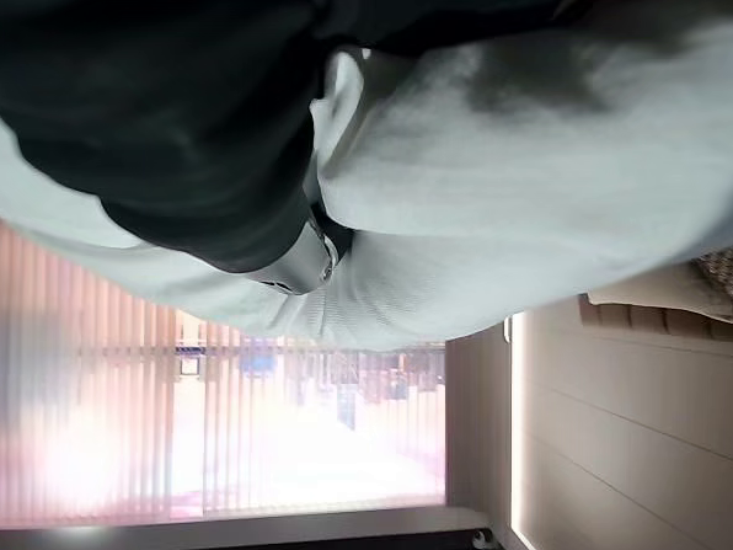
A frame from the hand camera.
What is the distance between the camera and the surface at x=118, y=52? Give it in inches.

That's 2.1 in.

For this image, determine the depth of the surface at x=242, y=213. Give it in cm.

That's 8.0 cm.

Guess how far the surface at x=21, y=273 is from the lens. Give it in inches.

The camera is 62.7 in from the surface at x=21, y=273.

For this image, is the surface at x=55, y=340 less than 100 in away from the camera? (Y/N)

Y

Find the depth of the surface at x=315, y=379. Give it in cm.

I'd say 192.8 cm.

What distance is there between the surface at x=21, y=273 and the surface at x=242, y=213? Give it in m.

Somewhere around 2.122 m.

